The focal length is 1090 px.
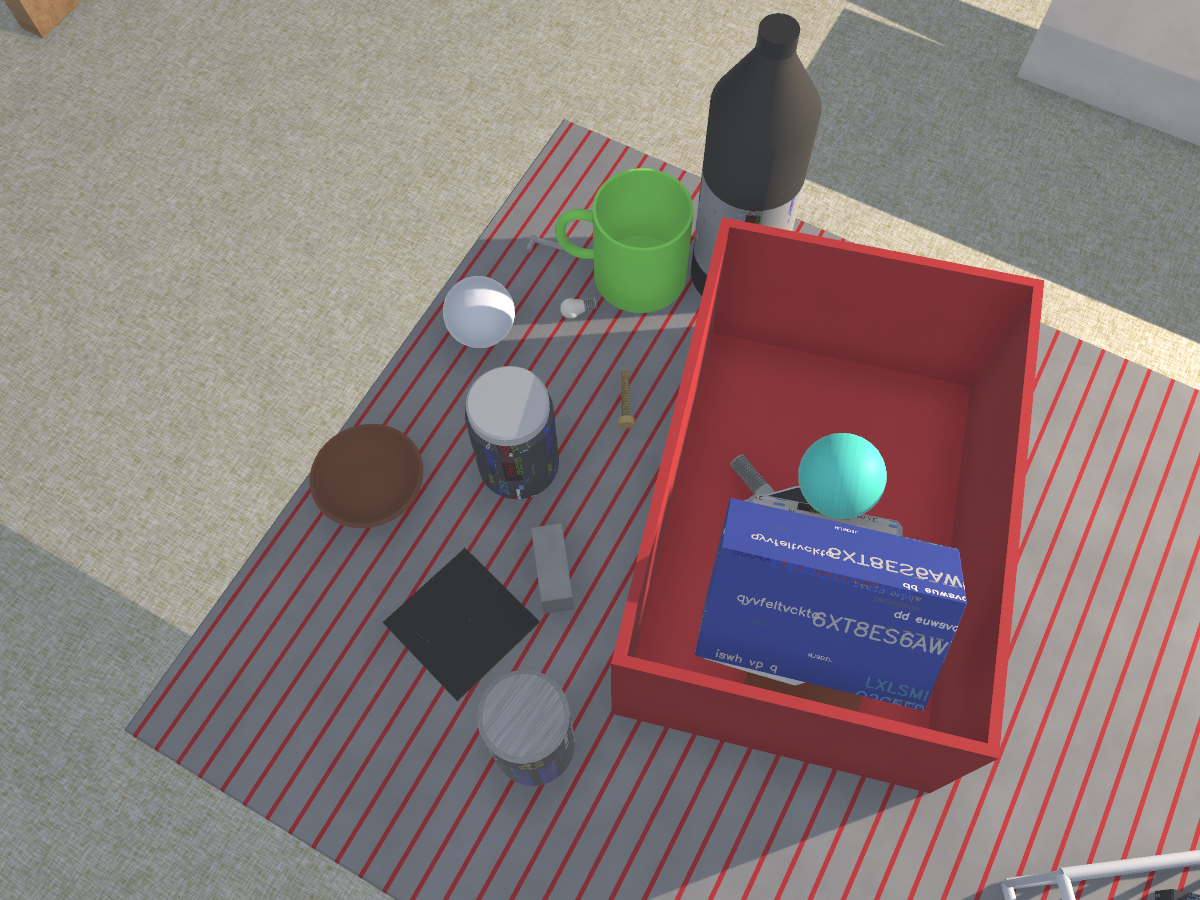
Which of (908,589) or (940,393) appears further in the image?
(940,393)

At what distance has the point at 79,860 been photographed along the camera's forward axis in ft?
4.789

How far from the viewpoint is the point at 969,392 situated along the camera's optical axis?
101.0 cm

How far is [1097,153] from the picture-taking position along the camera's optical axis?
193.8 centimetres

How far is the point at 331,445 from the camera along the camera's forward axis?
3.201 ft

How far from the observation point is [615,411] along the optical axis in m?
1.009

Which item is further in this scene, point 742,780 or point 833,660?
point 742,780

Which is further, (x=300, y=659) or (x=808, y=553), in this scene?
(x=300, y=659)

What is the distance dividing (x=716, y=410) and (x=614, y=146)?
324 mm

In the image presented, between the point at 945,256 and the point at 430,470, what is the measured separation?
1189 mm

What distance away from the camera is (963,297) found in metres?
0.896

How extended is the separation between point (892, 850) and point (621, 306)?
0.535m

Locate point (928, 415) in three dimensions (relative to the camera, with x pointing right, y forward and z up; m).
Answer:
(0.301, 1.001, 0.032)

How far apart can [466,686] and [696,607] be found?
0.204 meters

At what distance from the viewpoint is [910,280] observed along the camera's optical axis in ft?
2.929

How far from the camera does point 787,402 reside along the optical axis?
100.8 cm

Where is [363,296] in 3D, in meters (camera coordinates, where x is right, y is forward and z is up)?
(-0.396, 1.828, 0.257)
